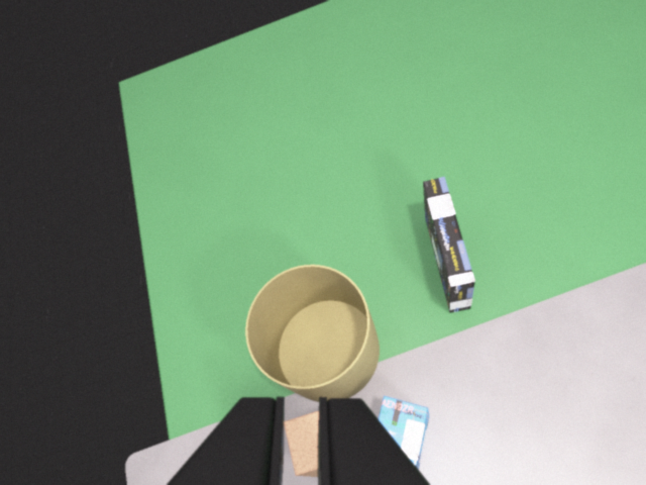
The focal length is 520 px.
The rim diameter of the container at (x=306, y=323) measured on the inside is 0.097 meters.
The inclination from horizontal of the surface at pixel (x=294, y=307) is 88°.
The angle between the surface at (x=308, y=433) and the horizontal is 0°.
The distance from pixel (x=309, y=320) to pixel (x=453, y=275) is 0.151 meters.
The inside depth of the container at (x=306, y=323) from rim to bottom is 0.085 meters.
